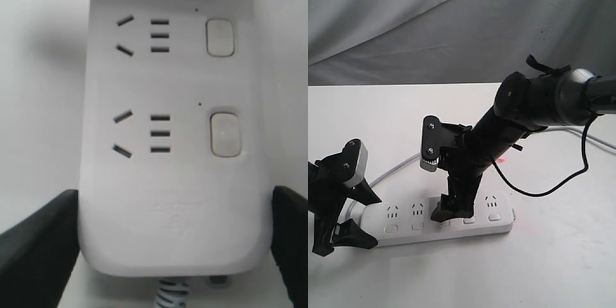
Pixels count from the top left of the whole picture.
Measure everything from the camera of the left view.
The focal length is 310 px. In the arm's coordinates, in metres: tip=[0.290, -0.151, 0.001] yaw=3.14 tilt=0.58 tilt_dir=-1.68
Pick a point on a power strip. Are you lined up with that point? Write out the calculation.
Power strip: at (174, 218)
Spot straight below the gripper: (177, 223)
Offset right in the picture ≈ -0.002 m
Offset up in the picture ≈ 0.003 m
Picture right, in the arm's axes = (cos(yaw), sin(yaw)) = (cos(3.14), sin(3.14)) = (-1.000, 0.002)
Picture up, in the arm's axes = (-sin(yaw), cos(yaw)) = (-0.002, -1.000)
Move = offset right × picture right + offset up × picture up = -0.002 × (-1.000, 0.002) + 0.003 × (-0.002, -1.000) = (0.002, -0.003) m
Target = tip + move = (0.290, -0.151) + (0.002, -0.003) = (0.292, -0.154) m
Distance to move = √(0.002² + (-0.003)²) = 0.004 m
Lined up (within 0.02 m)? 0.004 < 0.02, so yes
